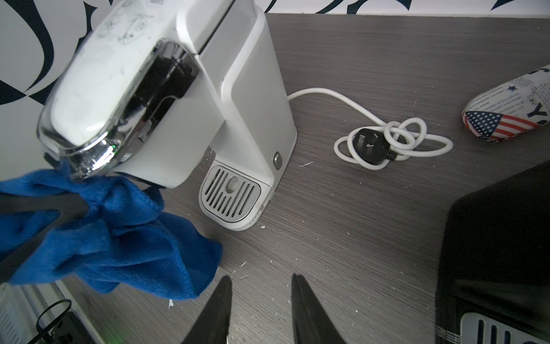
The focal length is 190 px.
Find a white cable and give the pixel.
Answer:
(390, 138)

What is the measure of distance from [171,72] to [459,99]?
381 mm

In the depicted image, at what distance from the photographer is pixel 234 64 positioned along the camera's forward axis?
156 millimetres

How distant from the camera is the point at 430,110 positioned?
0.301 metres

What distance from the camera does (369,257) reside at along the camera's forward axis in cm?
24.8

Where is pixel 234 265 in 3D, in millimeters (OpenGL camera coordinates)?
(-61, -130, -283)

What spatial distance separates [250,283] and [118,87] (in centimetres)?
25.7

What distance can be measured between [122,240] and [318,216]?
0.747ft

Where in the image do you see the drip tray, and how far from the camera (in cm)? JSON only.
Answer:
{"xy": [230, 195], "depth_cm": 30.1}

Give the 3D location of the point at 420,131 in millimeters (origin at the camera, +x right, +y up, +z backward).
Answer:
(197, 51, -274)

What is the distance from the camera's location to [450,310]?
7.96 inches

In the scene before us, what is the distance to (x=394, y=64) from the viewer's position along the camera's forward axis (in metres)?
0.348

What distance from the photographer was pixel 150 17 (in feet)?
0.392

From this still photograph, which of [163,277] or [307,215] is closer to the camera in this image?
[163,277]

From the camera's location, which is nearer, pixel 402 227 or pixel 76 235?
pixel 76 235

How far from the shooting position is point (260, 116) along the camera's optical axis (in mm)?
206

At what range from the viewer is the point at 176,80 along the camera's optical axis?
120 mm

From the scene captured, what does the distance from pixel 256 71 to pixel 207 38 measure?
5.6cm

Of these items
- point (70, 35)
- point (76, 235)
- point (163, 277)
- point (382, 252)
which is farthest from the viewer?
point (70, 35)
